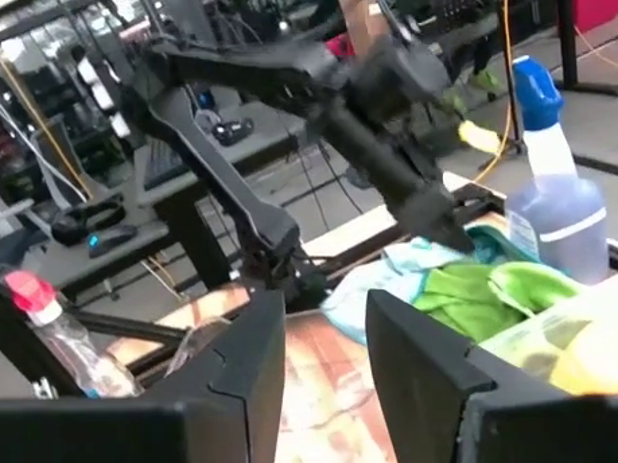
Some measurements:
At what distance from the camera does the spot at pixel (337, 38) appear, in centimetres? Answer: 268.6 centimetres.
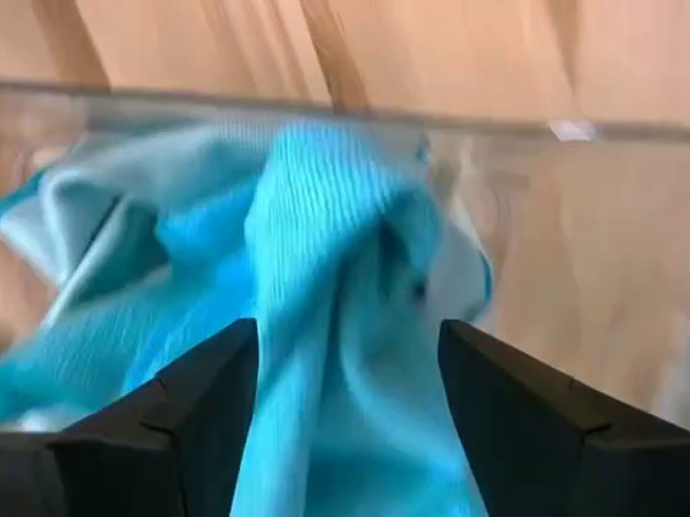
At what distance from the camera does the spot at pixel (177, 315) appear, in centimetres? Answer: 16.5 centimetres.
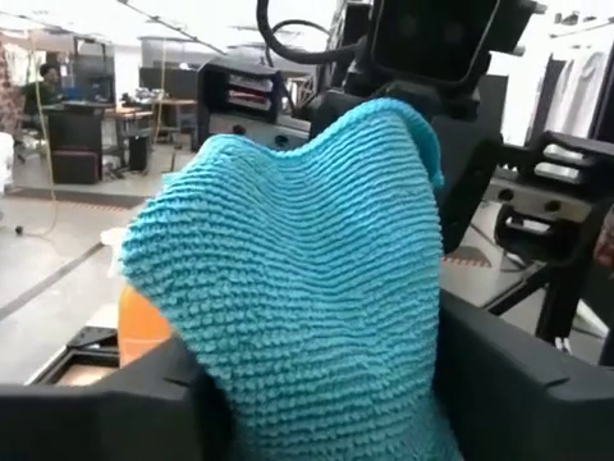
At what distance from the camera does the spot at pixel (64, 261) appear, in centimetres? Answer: 308.7 centimetres.
